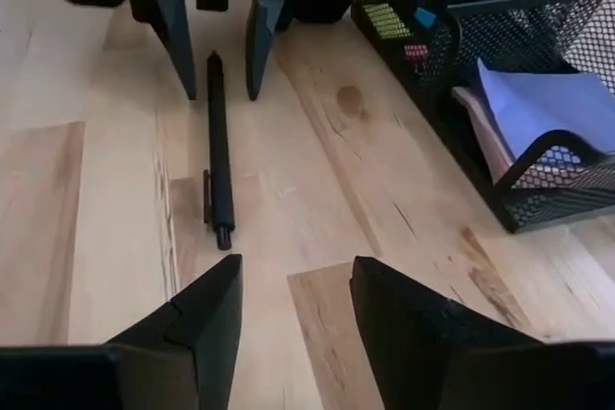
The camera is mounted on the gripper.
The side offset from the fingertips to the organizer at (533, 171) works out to 0.107 meters right.
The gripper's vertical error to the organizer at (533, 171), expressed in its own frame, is 0.013 meters up.
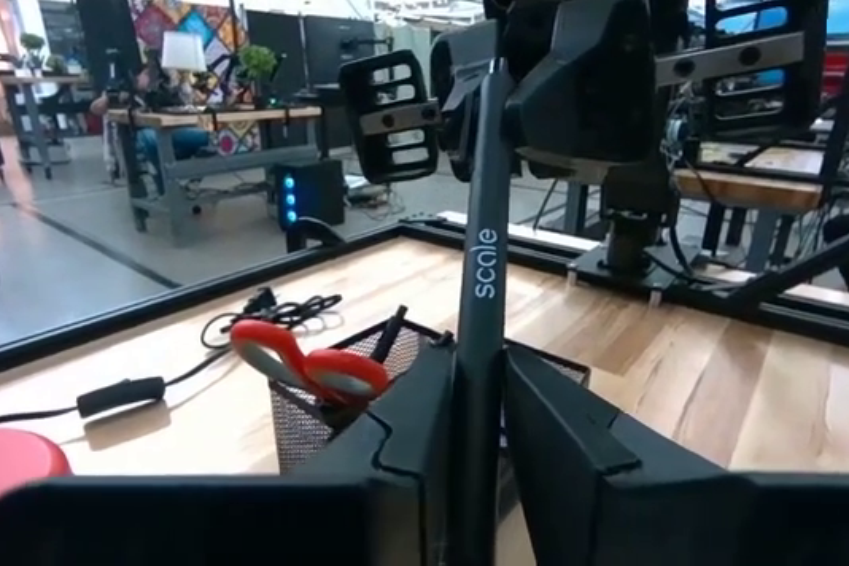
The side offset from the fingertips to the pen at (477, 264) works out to 0.001 meters left.
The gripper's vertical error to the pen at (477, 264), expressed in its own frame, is 0.021 meters up.
